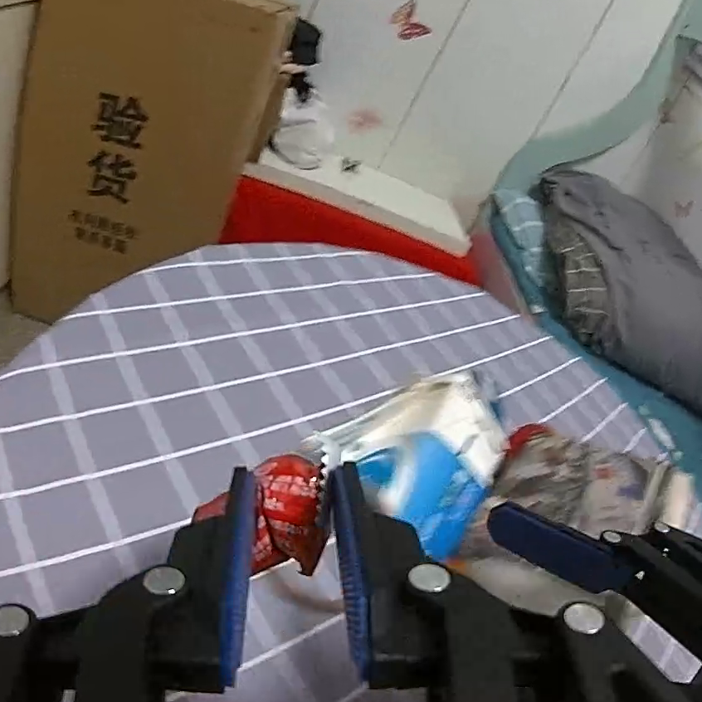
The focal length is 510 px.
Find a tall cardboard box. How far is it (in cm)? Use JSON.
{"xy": [150, 85], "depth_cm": 78.6}
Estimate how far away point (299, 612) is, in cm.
19.5
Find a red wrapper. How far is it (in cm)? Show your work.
Pixel: (288, 530)
Endpoints: (289, 558), (291, 453)
Size in the image = sqrt((291 - 289)**2 + (558 - 453)**2) = 105 px
True size ~ 2.6 cm
Distance from the camera = focal length * true size / size in the image = 510 * 2.6 / 105 = 12.6 cm
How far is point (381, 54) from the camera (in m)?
1.324
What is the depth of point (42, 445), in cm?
20.8
